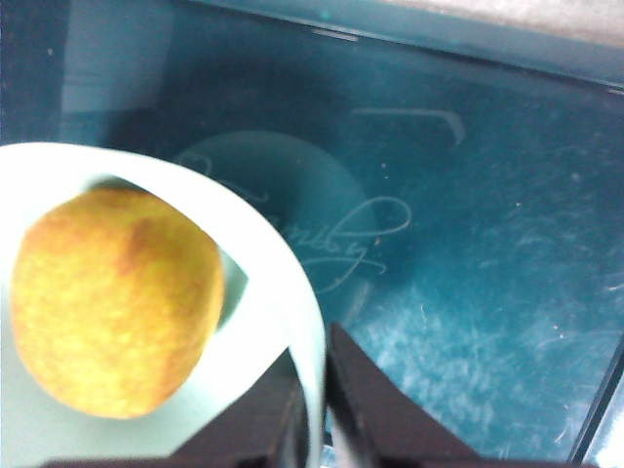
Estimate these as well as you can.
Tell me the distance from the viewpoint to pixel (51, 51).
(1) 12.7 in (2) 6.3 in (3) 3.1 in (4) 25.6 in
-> (2)
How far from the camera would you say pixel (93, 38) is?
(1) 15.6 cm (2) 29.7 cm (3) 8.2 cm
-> (1)
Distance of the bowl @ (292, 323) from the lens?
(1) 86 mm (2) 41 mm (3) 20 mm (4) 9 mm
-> (1)
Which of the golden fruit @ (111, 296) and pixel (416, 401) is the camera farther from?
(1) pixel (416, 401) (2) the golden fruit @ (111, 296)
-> (1)
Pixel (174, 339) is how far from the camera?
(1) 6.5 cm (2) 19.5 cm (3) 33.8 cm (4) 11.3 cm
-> (4)
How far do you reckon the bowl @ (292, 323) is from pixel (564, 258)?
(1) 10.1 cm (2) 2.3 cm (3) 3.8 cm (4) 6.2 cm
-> (1)
